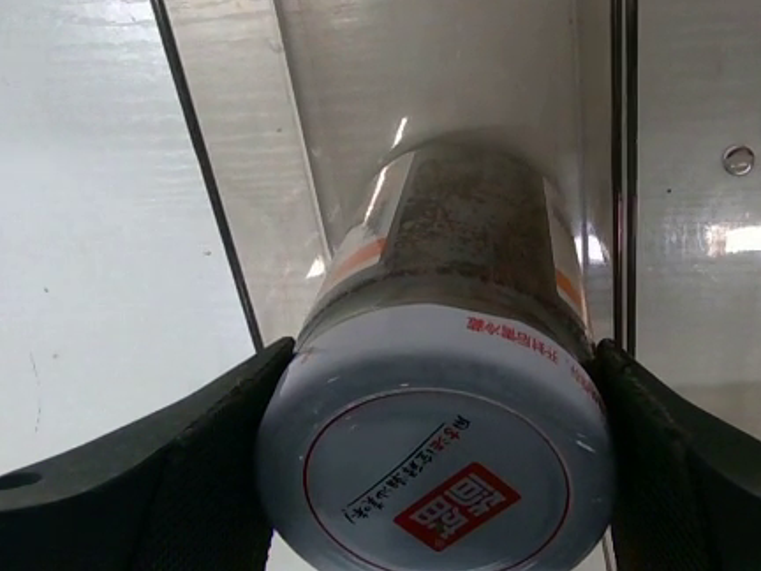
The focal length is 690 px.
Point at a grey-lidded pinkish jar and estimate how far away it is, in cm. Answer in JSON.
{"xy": [437, 459], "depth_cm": 10.8}
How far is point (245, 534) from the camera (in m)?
0.114
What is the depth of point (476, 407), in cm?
10.3
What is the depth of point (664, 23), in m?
0.171
